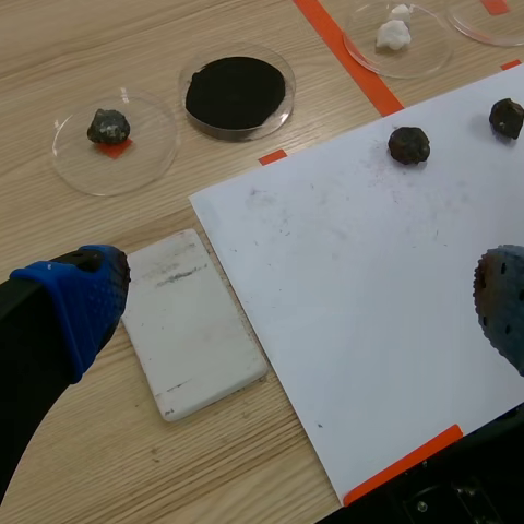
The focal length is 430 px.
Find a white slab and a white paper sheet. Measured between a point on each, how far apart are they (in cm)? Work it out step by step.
White slab: at (191, 321), depth ≈ 25.1 cm
White paper sheet: at (382, 284), depth ≈ 27.1 cm
Gap in the image plane ≈ 11.9 cm
Depth gap = 27.1 − 25.1 = 2.0 cm
Total distance = √(gap in the image plane² + depth gap²) = √(11.9² + 2.0²) = 12.1 cm
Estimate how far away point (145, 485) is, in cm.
22.5
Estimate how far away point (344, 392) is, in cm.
24.5
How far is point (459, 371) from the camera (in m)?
0.25
